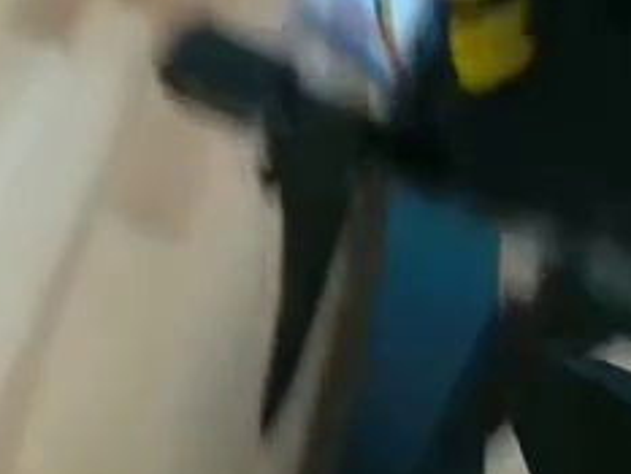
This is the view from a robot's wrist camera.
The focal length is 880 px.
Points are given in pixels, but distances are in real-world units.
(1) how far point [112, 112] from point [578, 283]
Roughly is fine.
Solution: 27 centimeters
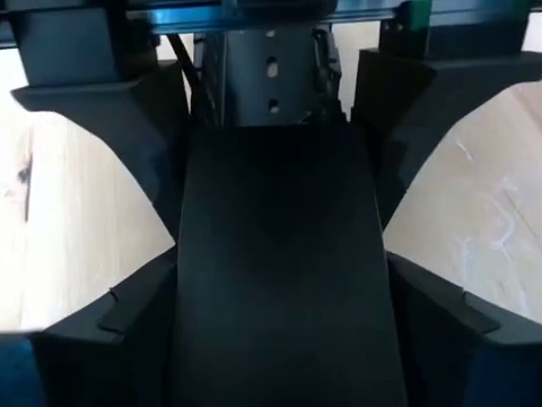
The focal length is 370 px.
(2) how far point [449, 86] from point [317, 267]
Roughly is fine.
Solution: 5 centimeters
